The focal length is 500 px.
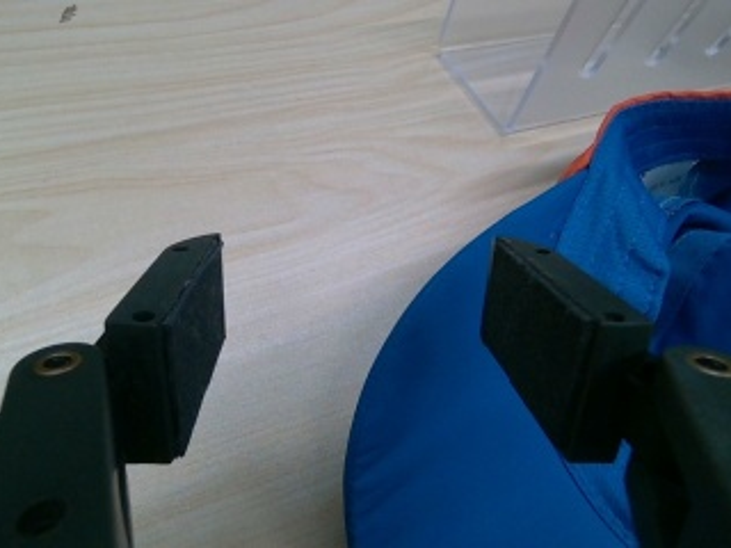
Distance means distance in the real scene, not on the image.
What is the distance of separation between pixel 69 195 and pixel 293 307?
93mm

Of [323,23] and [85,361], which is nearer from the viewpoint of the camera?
[85,361]

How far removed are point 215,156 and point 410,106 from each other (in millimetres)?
96

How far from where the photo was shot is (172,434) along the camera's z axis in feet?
0.240

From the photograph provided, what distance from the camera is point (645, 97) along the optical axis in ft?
0.591

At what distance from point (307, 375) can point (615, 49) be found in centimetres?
18.4

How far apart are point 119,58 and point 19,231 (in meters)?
0.103

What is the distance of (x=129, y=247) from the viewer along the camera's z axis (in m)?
0.164

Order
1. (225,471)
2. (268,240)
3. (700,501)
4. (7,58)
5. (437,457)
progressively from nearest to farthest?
1. (700,501)
2. (437,457)
3. (225,471)
4. (268,240)
5. (7,58)

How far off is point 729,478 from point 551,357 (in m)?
0.031

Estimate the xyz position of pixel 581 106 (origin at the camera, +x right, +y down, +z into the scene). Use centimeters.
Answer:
(10.0, -7.9, 24.0)

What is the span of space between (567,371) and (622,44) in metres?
0.188

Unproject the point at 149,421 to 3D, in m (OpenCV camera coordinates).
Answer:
(-0.032, 0.022, 0.072)

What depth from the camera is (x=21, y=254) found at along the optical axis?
154mm

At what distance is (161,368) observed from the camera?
6.9 cm

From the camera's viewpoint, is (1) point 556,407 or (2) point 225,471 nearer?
(1) point 556,407

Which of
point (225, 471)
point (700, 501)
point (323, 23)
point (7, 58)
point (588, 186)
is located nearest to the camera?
point (700, 501)

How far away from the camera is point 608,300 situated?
0.266ft

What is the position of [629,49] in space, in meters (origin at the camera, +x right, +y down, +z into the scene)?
(0.110, -0.095, 0.217)

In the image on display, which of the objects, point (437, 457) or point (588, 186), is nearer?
point (437, 457)

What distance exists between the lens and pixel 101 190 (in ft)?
0.574

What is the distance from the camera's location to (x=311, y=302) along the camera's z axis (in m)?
0.167

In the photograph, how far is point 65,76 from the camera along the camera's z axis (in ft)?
0.668
